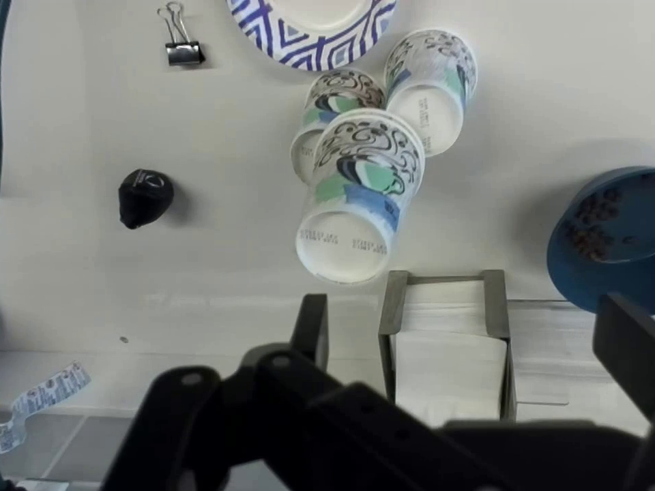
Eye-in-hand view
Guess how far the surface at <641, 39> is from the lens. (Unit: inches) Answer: 16.3
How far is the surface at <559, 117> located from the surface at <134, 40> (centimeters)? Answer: 42.5
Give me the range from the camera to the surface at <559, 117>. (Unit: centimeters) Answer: 47.0
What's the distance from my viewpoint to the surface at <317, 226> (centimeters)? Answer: 32.8
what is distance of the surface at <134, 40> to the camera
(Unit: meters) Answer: 0.517
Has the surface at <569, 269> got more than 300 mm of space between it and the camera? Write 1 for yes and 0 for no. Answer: 1
